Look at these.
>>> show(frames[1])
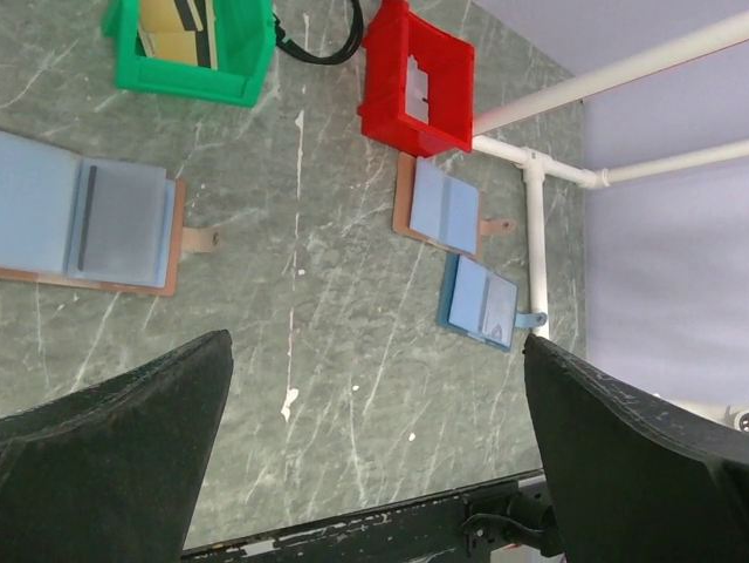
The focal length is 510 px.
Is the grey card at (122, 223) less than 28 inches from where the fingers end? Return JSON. {"answer": true}
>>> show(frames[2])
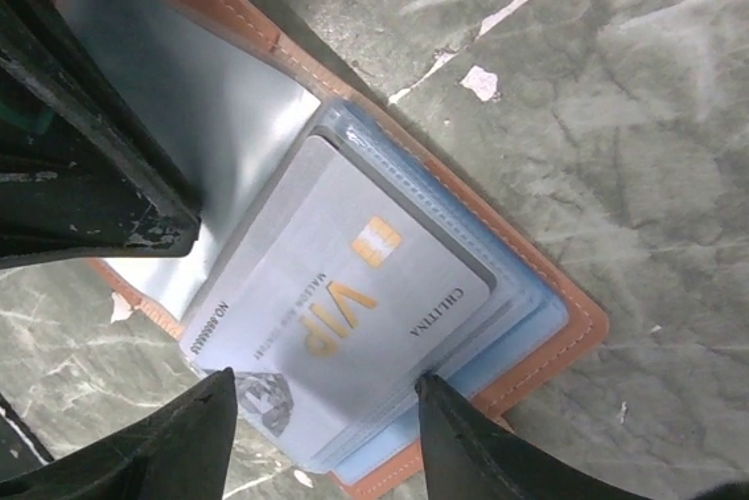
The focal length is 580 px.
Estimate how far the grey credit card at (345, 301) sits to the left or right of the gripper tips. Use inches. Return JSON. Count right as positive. {"right_in": 0.2}
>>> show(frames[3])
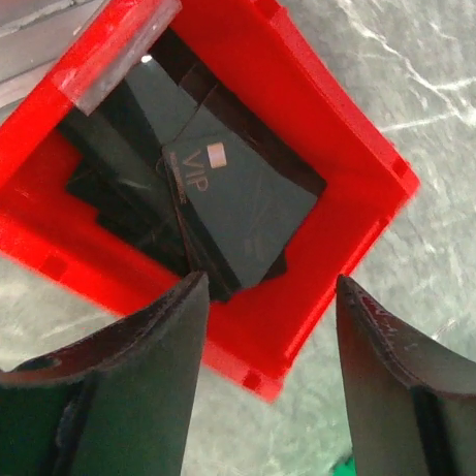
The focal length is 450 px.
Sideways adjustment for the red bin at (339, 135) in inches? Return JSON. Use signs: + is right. {"right_in": 1.1}
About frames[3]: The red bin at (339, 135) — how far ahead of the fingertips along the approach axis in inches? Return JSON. {"answer_in": 3.0}
